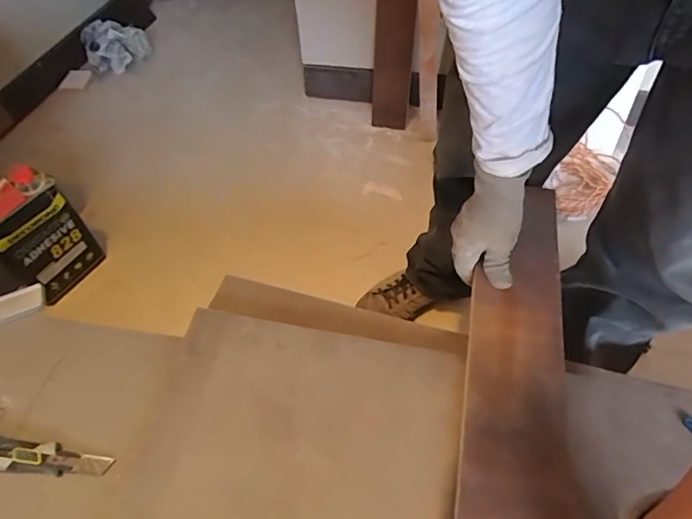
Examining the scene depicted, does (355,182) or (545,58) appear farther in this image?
(355,182)

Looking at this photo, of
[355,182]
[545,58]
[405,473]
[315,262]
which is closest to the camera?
[545,58]

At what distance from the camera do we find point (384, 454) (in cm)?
49.0

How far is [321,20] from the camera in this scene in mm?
1292

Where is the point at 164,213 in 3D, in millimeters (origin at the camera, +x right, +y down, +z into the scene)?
(-524, -134, 1371)

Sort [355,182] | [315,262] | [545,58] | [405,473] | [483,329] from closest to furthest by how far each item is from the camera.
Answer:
1. [545,58]
2. [405,473]
3. [483,329]
4. [315,262]
5. [355,182]

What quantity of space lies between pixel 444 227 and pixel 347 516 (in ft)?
1.612

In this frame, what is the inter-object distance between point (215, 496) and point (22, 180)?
834 millimetres

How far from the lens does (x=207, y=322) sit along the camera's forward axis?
58.7 centimetres

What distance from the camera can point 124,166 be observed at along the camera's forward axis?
4.907 feet

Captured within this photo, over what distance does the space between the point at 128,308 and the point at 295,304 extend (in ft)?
2.147

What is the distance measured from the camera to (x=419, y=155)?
4.232 feet

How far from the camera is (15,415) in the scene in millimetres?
564

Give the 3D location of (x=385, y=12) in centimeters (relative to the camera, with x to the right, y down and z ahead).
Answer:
(9.9, -61.5, 118.6)

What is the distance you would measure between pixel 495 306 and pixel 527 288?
50mm

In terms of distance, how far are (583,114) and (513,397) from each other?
0.340 m

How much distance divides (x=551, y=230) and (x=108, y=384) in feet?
1.939

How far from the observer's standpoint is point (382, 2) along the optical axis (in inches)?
46.05

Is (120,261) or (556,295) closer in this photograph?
(556,295)

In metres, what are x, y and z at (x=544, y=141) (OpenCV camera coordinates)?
(0.207, -0.123, 0.496)

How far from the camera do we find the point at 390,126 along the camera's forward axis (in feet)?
4.536

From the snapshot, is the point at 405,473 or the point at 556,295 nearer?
the point at 405,473

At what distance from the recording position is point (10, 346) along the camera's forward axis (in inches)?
24.51
